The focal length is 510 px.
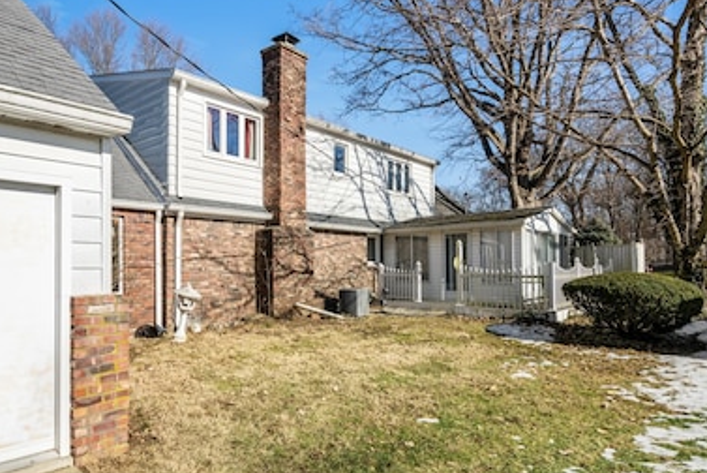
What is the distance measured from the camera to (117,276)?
30.6ft

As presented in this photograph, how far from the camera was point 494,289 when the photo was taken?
1418 cm

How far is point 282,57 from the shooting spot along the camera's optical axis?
1281 cm

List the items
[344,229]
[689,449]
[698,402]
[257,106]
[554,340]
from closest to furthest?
[689,449], [698,402], [554,340], [257,106], [344,229]

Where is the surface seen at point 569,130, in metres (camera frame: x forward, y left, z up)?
(12.84, -5.00, 2.49)

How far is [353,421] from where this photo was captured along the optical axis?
5351mm

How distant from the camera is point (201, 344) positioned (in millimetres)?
8957

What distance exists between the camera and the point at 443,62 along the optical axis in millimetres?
17659

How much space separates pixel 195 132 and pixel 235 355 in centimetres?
564

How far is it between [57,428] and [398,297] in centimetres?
1266

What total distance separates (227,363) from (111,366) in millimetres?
3658

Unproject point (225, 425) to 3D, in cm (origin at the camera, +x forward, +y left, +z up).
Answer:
(500, 132, -193)

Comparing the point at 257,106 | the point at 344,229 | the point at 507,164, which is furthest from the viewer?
the point at 507,164

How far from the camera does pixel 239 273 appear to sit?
11.8 meters

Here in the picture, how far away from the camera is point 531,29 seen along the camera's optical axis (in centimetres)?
1032

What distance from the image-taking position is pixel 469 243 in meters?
15.9

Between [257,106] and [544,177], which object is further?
[544,177]

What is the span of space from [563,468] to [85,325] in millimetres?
4103

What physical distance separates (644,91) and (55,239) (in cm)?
1283

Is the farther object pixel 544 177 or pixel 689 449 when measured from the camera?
pixel 544 177

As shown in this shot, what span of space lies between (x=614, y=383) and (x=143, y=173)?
9.43 metres

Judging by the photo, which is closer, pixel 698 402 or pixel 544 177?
pixel 698 402

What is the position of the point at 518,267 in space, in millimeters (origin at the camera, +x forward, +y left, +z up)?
(14474, -4388, -871)
